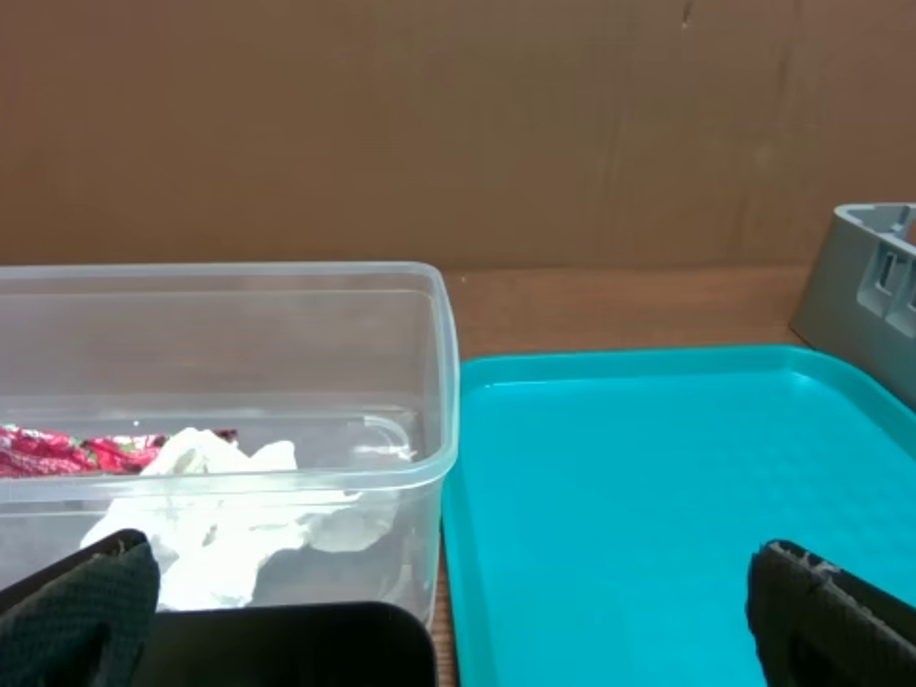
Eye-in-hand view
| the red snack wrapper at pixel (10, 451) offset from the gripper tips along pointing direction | 181 millimeters |
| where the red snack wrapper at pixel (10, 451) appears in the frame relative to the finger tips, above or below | above |
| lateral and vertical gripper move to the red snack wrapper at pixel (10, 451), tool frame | left: 223 millimeters / down: 111 millimeters |
